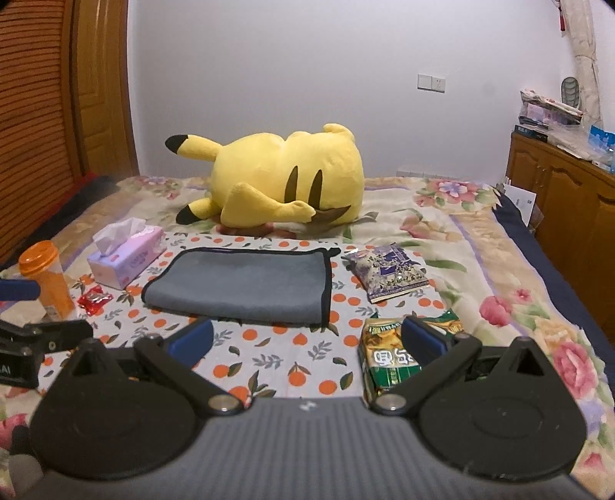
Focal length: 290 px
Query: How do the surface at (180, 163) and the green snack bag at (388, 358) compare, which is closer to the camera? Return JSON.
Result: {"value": "green snack bag at (388, 358)"}
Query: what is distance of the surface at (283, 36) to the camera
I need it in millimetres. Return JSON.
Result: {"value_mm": 1291}
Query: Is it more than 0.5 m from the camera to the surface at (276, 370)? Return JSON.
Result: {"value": false}
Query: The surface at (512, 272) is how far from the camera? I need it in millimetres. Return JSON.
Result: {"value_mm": 521}
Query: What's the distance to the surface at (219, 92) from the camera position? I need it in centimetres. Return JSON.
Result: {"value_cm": 150.2}
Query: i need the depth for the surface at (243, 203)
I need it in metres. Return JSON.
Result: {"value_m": 0.586}
